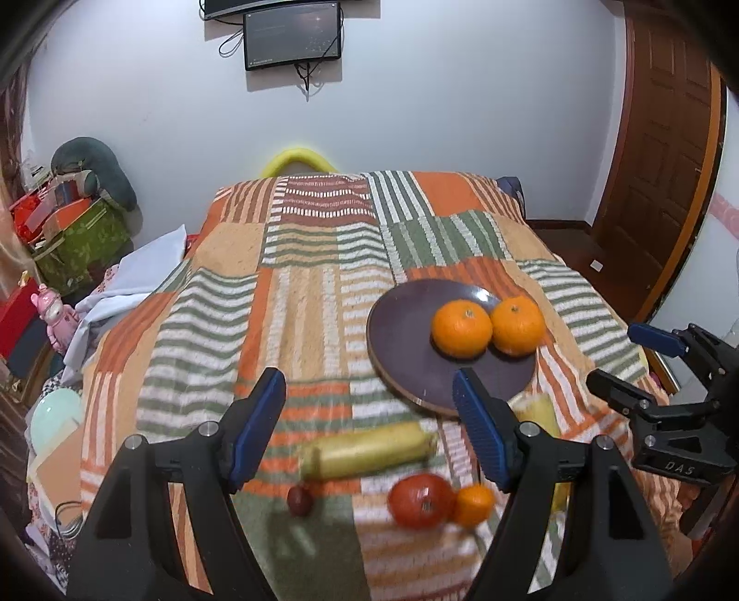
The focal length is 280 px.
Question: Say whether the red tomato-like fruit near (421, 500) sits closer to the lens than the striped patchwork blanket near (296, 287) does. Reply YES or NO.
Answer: YES

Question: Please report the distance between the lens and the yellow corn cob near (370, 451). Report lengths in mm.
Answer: about 192 millimetres

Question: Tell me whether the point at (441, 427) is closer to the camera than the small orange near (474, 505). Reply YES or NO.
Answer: NO

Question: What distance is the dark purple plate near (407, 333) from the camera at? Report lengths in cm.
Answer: about 30.8 centimetres

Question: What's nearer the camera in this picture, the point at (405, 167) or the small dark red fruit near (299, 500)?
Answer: the small dark red fruit near (299, 500)

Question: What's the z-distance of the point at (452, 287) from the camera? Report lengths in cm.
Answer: about 36.0 centimetres

